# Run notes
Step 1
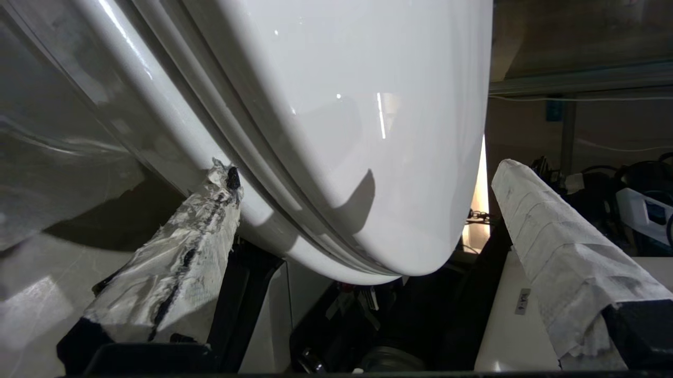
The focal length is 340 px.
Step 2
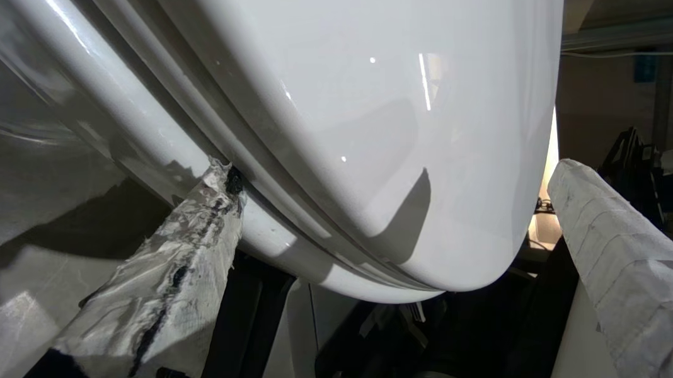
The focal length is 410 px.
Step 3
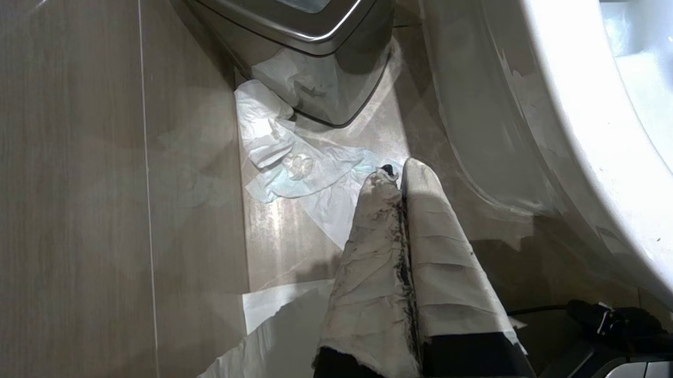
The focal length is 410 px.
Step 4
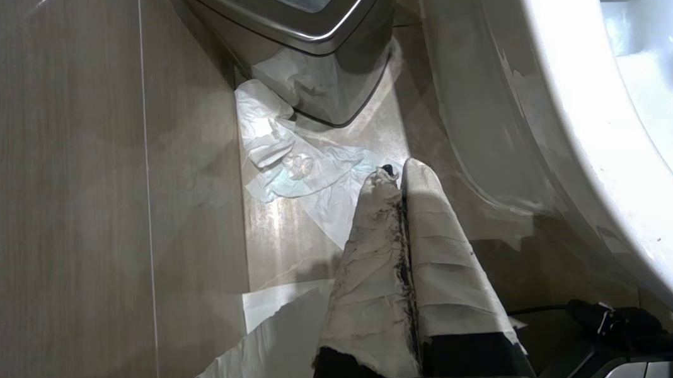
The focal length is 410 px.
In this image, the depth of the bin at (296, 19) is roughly 40.9 centimetres.
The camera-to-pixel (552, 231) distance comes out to 69.2 centimetres.
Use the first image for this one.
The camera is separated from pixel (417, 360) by 38.3 centimetres.
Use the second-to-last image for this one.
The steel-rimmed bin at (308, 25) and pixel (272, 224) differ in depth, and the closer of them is the steel-rimmed bin at (308, 25).
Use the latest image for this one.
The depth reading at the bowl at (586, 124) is 24.4 centimetres.
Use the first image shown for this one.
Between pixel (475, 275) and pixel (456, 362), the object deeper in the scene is pixel (475, 275).
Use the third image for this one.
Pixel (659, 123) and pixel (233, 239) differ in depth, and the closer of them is pixel (659, 123).
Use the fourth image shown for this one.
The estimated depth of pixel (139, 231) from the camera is 41.1 centimetres.
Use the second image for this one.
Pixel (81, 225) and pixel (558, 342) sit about 51.2 centimetres from each other.
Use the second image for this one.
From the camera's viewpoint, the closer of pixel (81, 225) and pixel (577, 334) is pixel (577, 334).
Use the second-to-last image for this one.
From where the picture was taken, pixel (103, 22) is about 38.5 centimetres away.
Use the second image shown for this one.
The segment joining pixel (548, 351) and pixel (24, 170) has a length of 54.2 centimetres.
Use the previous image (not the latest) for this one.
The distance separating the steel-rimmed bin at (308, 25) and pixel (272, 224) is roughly 38.3 centimetres.
